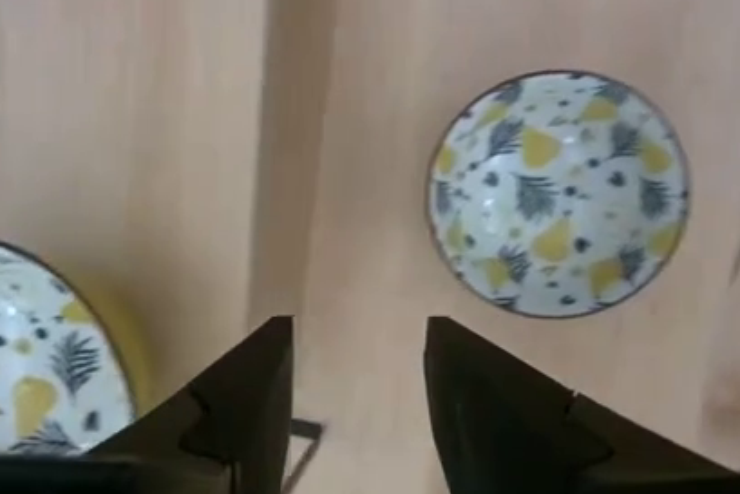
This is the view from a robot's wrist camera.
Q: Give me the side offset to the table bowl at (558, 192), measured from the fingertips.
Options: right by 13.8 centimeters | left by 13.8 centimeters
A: right by 13.8 centimeters
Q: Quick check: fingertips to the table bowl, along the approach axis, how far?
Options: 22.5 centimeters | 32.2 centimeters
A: 22.5 centimeters
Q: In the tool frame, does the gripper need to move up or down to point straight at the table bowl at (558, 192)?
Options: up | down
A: down
